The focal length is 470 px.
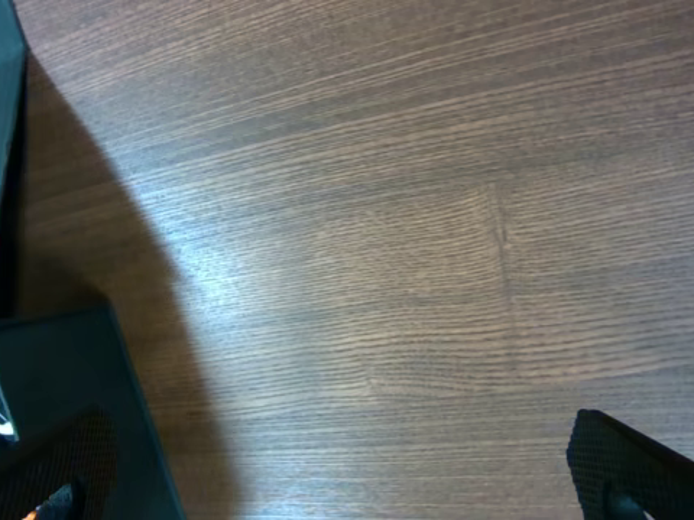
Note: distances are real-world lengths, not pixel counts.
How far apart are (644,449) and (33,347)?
0.839 feet

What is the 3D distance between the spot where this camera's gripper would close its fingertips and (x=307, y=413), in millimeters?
175

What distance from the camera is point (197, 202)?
0.267 meters

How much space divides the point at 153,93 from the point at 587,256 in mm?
248

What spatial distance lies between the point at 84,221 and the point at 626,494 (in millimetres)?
300

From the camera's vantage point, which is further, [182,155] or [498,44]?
[182,155]

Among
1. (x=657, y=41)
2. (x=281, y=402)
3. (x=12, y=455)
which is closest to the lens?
(x=12, y=455)

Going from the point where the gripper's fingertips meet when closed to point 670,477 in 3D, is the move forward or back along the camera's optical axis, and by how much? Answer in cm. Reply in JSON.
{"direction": "back", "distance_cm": 2.8}

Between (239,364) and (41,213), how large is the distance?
0.161m

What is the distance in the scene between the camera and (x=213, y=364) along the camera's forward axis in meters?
0.272

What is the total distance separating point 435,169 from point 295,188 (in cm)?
7.4

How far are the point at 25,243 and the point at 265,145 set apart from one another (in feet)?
0.574

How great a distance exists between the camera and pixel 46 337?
238mm

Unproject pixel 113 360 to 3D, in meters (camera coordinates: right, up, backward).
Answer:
(-0.137, -0.059, -0.274)

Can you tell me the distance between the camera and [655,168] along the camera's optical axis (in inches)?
8.36

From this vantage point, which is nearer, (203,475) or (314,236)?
(314,236)

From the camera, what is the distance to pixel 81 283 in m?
0.289

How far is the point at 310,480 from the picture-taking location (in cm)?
26.3

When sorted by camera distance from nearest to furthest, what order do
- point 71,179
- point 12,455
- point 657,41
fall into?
1. point 12,455
2. point 657,41
3. point 71,179

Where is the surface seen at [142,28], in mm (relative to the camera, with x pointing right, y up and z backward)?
(-118, 134, -267)

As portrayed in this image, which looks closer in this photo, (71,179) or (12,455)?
(12,455)

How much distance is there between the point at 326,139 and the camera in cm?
24.7

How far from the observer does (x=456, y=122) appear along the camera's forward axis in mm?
231

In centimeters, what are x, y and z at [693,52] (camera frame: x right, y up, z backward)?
(15.3, 9.2, -20.6)

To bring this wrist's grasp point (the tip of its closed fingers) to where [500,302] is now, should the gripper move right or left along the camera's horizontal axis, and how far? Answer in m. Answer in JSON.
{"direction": "right", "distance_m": 0.077}

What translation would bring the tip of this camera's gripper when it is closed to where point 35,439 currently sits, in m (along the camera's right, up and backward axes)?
(-0.049, 0.006, 0.021)

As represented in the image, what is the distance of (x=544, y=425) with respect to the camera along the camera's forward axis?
23.2cm
